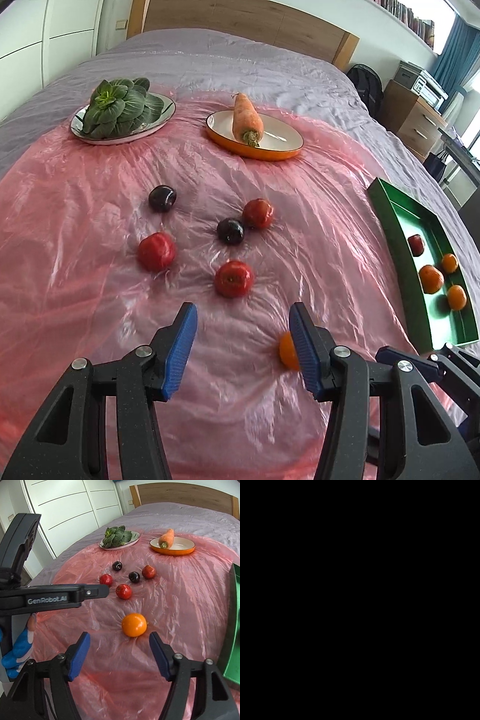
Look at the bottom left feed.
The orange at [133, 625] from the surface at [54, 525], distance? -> They're about 115.4 cm apart.
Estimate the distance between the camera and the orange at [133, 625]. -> It's about 17.2 cm away.
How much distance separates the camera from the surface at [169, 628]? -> 16.3 cm or so.
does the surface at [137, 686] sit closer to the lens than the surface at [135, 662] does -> yep
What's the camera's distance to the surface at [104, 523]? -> Around 128.4 cm.
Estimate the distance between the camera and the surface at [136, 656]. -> About 15.1 cm.
